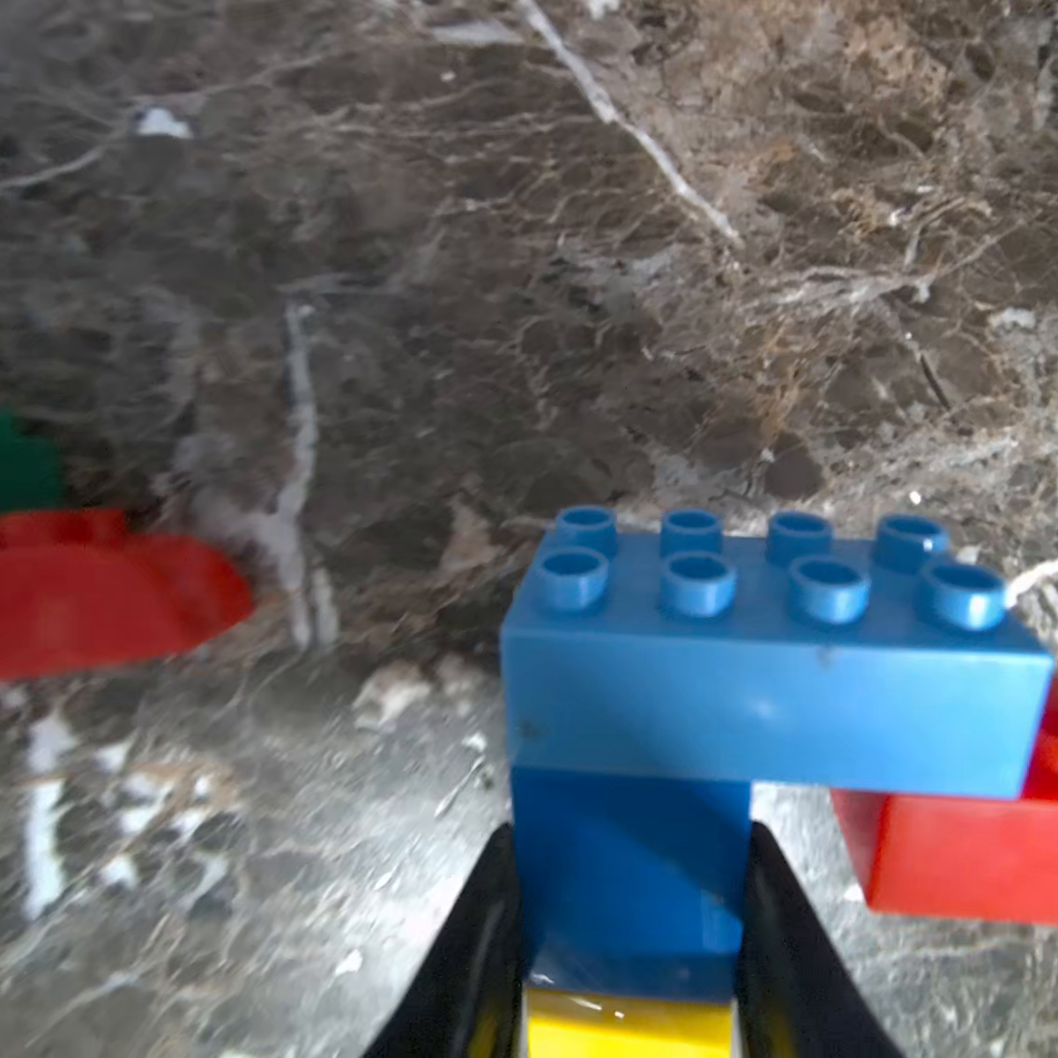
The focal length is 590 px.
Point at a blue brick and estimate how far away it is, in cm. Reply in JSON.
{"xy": [634, 850], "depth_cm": 7.8}
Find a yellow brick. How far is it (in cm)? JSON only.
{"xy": [575, 1026], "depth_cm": 8.6}
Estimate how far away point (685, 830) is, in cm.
7.7
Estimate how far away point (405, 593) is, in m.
0.137
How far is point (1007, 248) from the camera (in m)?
0.171
